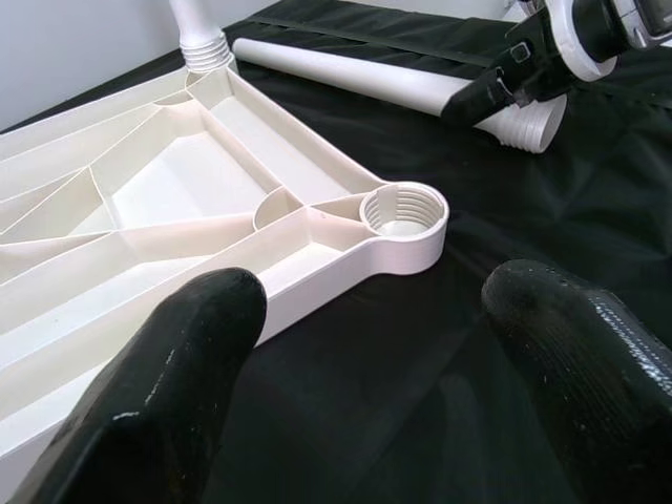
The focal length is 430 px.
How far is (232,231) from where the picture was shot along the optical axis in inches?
11.71

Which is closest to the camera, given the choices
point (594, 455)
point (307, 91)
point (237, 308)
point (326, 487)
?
point (594, 455)

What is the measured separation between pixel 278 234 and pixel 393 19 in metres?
0.465

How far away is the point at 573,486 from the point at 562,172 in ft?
1.032

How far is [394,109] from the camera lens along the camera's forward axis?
16.91 inches

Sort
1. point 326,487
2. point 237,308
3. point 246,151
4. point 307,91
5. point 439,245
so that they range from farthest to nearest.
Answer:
point 307,91
point 246,151
point 439,245
point 326,487
point 237,308

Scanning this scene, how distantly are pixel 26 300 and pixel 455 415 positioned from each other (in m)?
0.267

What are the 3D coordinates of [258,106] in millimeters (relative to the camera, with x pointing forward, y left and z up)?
(449, 82, 152)

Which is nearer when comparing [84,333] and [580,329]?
[580,329]

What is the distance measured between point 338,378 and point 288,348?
1.47 inches

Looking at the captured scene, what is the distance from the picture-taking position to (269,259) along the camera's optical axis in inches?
11.37

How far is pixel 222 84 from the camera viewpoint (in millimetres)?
487

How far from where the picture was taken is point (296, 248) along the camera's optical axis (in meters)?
0.298

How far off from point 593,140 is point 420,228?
0.612 ft

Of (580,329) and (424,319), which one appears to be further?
(424,319)

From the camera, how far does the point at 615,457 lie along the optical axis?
2.39 inches

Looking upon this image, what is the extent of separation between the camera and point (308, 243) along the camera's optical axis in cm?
30.2

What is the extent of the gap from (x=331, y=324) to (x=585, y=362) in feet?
0.663

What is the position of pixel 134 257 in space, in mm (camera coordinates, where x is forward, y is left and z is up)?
(299, 142, -5)

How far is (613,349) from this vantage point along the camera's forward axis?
6.4 centimetres

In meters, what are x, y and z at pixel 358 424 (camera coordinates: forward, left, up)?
(0.220, -0.011, -0.090)

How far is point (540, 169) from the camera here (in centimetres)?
33.8

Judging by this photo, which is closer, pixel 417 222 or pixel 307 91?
pixel 417 222
